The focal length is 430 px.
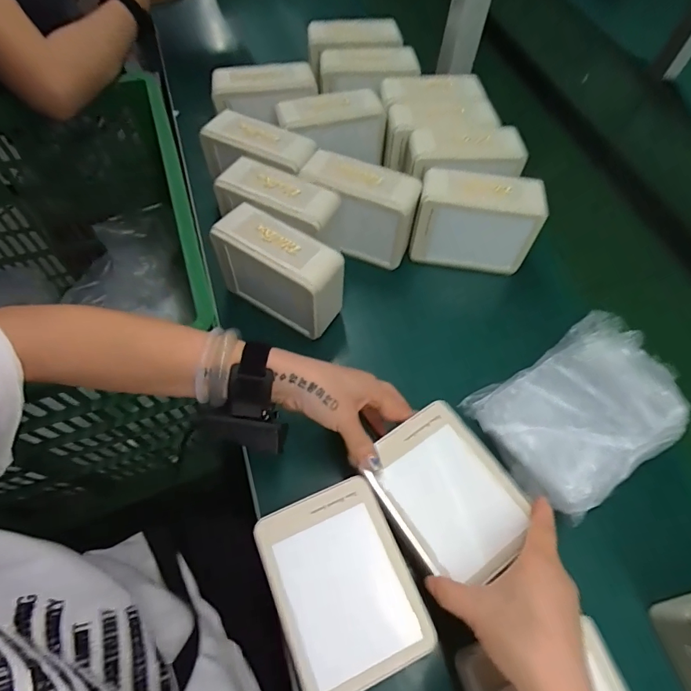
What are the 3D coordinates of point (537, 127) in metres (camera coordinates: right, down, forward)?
(0.292, -0.333, 0.660)

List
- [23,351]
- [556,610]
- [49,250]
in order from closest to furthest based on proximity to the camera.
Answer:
[556,610], [23,351], [49,250]

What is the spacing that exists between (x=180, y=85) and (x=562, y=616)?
122.5 centimetres

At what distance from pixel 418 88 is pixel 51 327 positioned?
511 millimetres

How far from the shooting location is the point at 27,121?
653 millimetres

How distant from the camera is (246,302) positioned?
529 millimetres

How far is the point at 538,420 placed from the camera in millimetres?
401

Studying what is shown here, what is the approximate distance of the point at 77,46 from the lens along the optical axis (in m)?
0.596

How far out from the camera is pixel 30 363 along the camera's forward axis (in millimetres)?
326

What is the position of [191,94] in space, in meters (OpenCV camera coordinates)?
(-0.379, -0.615, 1.062)

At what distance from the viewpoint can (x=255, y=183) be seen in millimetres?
490

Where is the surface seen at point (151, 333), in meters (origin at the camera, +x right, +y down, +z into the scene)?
(-0.155, -0.009, 0.344)

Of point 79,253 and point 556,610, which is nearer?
point 556,610

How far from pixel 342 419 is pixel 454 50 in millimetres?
544

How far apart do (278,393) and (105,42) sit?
0.607 m

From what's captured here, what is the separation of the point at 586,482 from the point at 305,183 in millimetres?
404

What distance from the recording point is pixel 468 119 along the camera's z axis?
1.724ft

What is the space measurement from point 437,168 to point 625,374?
29.5 cm

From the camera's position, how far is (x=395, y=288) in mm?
546

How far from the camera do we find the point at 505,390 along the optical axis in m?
0.421

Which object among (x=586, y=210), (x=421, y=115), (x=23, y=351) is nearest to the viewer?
(x=23, y=351)

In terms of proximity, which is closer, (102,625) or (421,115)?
(102,625)

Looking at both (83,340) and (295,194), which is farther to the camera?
(295,194)
